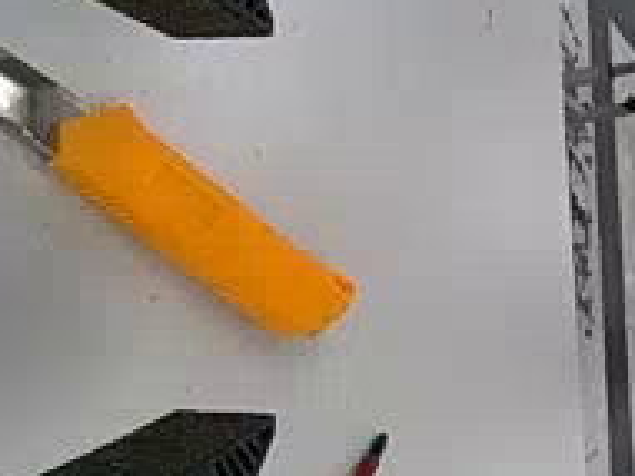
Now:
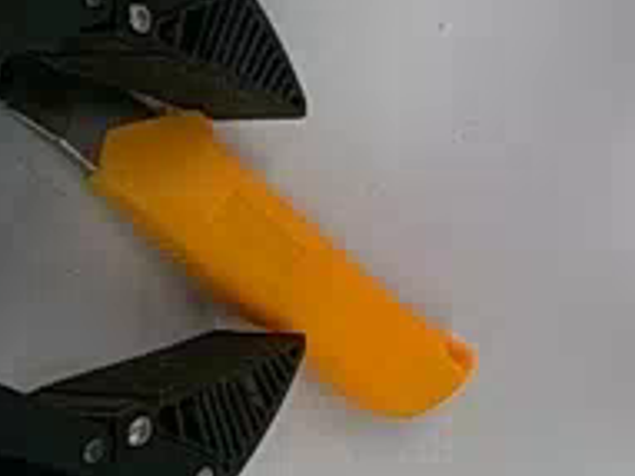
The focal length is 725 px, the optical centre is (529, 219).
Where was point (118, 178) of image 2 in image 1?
[72, 158]
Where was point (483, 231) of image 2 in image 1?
[347, 189]
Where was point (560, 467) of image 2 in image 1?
[433, 380]
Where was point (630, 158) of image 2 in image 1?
[456, 127]
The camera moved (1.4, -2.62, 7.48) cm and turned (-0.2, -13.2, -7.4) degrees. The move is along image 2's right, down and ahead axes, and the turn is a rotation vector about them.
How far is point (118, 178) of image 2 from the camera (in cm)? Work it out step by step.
Same point in image 1: (72, 158)
Lens distortion: small
Without the rotation = (72, 158) rotated by (0.2, 13.2, 7.4) degrees = (289, 120)
Shift in x = 289 - 118 = 171 px
Pixels from centre = 289 - 529 = -240 px
Depth = (focal length * move right - pixels from centre * move ahead) / shift = (725 * 1.4 - (-240) * 7.48) / 171 = (1015 - (-1795.2)) / 171 = 2810.2 / 171 = 16.4 cm
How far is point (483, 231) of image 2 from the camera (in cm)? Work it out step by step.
Same point in image 1: (347, 189)
Lens distortion: small
Without the rotation = (347, 189) rotated by (0.2, 13.2, 7.4) degrees = (523, 175)
Shift in y = 175 - 231 = -56 px
Pixels from centre = 175 - 219 = -44 px
Depth = (focal length * move down - pixels from centre * move ahead) / shift = (725 * (-2.62) - (-44) * 7.48) / (-56) = (-1899.5 - (-329.12)) / (-56) = -1570.38 / (-56) = 28.0 cm
